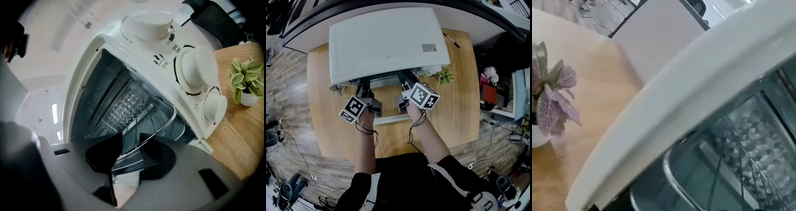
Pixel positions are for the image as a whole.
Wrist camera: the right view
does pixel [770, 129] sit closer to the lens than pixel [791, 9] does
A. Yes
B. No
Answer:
B. No
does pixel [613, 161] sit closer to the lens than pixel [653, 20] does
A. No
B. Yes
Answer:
B. Yes
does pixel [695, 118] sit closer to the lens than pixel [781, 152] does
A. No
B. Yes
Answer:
B. Yes
